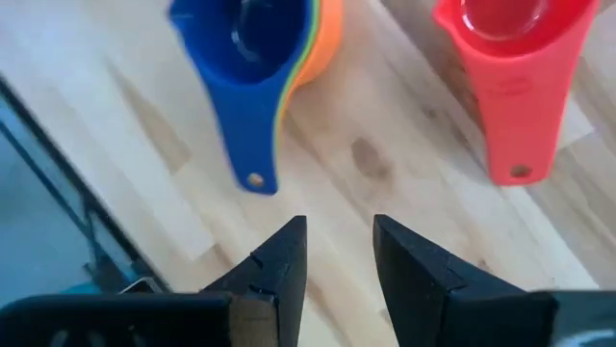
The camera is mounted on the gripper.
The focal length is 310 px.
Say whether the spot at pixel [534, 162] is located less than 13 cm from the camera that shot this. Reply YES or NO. NO.
